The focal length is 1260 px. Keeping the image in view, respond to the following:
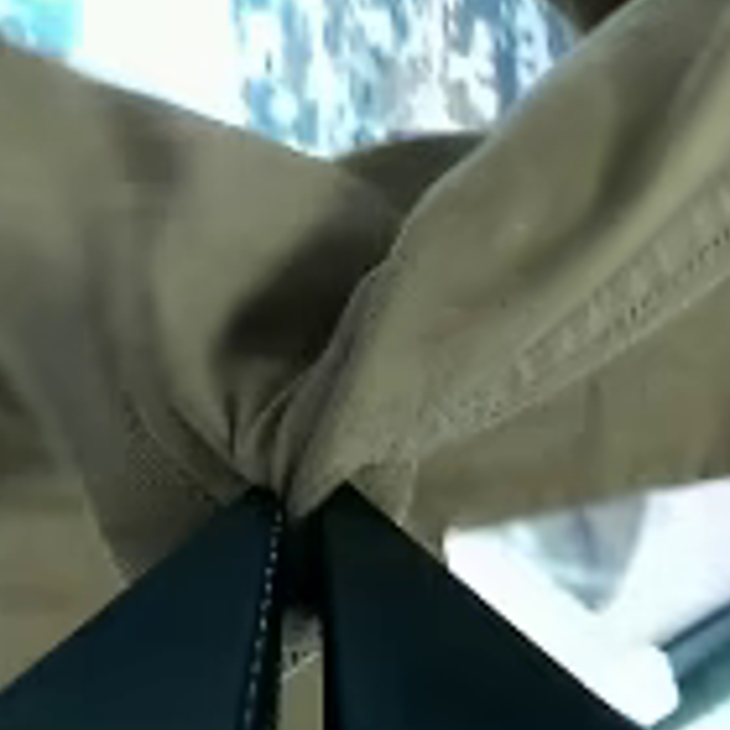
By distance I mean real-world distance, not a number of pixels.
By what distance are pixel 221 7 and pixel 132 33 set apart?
31 millimetres

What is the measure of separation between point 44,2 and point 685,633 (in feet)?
1.215

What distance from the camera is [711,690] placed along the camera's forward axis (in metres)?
0.553

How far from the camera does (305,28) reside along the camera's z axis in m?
0.414

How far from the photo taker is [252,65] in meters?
0.408

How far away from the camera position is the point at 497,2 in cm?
44.1

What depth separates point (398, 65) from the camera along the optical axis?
43.0 centimetres

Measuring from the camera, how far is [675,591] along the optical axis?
542mm

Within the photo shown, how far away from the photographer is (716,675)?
1.823 feet

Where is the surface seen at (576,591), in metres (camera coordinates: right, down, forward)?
(0.086, 0.092, 0.517)

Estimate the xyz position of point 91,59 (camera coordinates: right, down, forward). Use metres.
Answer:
(-0.086, -0.096, 0.385)

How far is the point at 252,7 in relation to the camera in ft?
1.328

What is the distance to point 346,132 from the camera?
0.428 m

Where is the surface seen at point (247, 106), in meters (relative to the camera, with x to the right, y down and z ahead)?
(-0.039, -0.085, 0.411)
